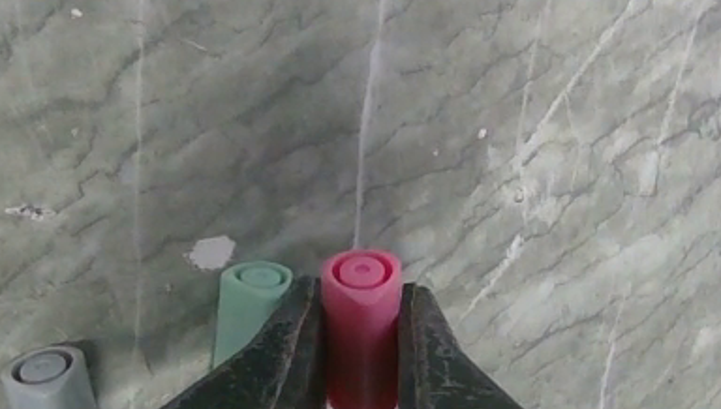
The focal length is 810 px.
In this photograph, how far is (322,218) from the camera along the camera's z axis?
147 millimetres

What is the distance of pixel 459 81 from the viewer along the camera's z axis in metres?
0.15

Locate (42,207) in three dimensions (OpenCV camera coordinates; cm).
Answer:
(-4.8, 0.0, 12.5)

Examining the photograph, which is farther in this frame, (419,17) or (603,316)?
(603,316)

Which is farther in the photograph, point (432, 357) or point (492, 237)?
point (492, 237)

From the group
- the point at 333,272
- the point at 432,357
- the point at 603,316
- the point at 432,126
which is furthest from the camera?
the point at 603,316

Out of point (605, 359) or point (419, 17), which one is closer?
point (419, 17)

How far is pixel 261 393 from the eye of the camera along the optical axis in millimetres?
92

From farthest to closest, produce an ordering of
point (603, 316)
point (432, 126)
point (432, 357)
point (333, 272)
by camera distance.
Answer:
1. point (603, 316)
2. point (432, 126)
3. point (333, 272)
4. point (432, 357)

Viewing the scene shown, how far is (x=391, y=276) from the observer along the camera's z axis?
127 mm

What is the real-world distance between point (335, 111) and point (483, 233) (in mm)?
45

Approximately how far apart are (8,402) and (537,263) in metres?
0.11

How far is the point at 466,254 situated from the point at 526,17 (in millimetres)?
49

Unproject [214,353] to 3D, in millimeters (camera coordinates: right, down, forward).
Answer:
(-26, 27, 146)

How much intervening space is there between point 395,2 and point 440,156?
3.1cm

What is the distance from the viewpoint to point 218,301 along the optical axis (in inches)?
5.70

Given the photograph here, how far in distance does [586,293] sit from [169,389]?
0.10m

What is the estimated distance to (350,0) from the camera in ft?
0.43

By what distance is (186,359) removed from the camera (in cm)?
14.7

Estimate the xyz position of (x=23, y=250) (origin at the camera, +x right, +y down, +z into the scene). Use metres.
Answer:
(-0.051, 0.007, 0.126)

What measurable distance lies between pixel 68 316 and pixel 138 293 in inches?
0.44

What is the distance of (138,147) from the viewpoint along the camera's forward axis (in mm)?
127

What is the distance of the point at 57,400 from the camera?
5.06 inches
